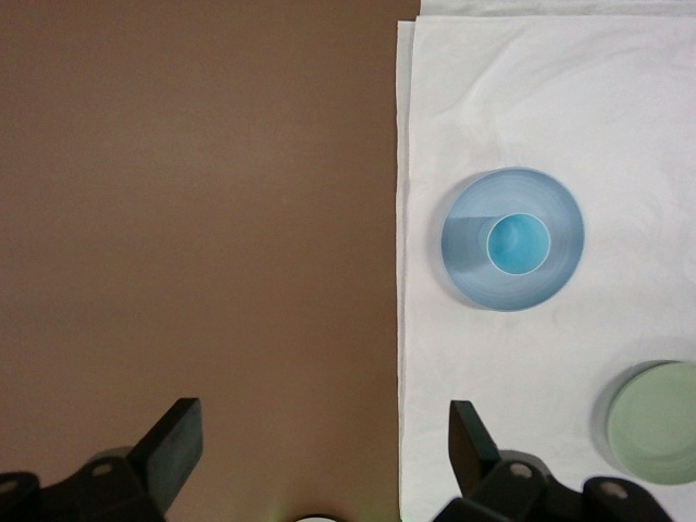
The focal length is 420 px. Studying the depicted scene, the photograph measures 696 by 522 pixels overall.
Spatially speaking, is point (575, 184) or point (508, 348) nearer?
point (575, 184)

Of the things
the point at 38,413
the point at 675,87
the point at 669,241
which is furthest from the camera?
the point at 38,413

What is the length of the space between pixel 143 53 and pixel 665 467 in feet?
3.139

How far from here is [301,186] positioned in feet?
1.917

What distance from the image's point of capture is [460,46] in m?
0.549

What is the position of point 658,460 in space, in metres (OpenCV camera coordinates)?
(0.465, 0.295, 0.634)

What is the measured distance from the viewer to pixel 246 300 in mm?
613

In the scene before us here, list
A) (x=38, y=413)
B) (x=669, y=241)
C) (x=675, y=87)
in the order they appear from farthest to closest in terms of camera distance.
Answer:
(x=38, y=413)
(x=669, y=241)
(x=675, y=87)

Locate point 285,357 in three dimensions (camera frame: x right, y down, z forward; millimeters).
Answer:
(-98, 136, 626)

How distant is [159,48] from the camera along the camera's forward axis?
0.555 meters

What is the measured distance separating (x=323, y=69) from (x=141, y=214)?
0.323 meters

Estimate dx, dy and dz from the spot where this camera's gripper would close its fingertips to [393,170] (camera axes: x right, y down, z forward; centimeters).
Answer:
(6.8, -19.3, 41.5)

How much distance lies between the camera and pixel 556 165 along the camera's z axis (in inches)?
22.61

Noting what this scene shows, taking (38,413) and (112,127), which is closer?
(112,127)

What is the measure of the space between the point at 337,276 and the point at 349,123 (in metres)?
0.212

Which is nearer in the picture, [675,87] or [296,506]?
[675,87]

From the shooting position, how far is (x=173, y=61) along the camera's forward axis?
21.97 inches

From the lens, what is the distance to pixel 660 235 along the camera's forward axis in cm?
59.0

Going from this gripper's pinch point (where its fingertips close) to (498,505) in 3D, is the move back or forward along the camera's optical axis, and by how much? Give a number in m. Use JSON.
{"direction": "back", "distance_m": 0.075}

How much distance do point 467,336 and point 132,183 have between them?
1.723 feet

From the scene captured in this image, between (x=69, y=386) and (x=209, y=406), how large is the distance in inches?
8.51

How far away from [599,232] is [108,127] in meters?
0.699

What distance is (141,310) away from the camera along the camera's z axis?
61.7 cm

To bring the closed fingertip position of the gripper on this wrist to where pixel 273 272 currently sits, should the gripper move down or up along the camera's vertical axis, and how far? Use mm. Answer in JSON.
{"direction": "up", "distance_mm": 53}

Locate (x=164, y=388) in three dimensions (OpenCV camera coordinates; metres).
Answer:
(-0.283, 0.187, 0.636)

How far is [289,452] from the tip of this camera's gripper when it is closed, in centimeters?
54.4

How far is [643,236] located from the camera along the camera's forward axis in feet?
1.938
